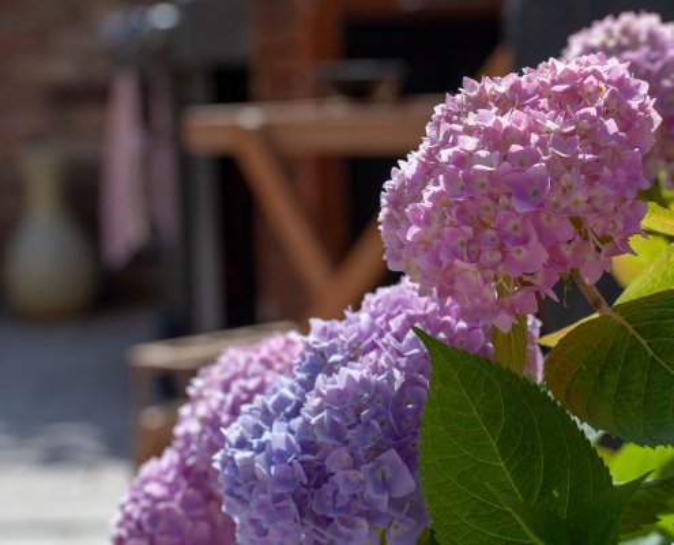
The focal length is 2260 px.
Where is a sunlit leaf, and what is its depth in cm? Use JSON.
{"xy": [637, 260], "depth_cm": 151.6}
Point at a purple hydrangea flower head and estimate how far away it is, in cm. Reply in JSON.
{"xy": [522, 187], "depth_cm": 113.1}
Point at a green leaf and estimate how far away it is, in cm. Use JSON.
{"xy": [512, 345], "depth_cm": 119.9}
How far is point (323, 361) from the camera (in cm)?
126.2
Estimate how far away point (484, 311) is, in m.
1.160
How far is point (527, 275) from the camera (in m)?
1.148
